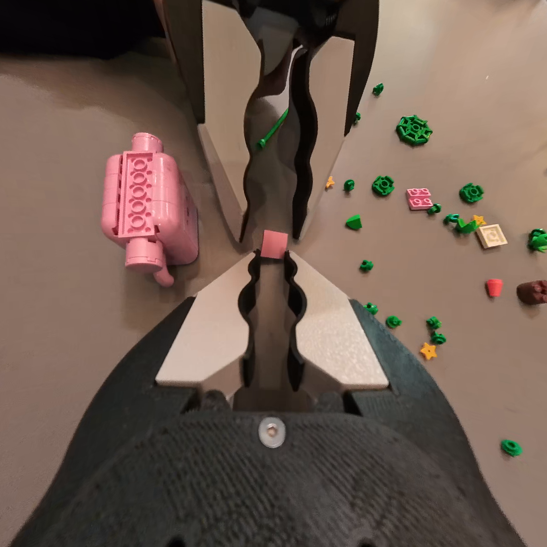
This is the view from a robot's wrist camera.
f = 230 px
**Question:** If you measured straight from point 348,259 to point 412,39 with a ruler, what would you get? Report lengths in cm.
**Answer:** That's roughly 24.8 cm.

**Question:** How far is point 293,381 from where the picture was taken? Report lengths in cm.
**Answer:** Maybe 13.4 cm.

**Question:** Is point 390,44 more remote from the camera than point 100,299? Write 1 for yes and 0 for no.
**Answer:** 1

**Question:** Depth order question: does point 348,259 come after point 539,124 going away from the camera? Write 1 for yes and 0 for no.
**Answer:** 0

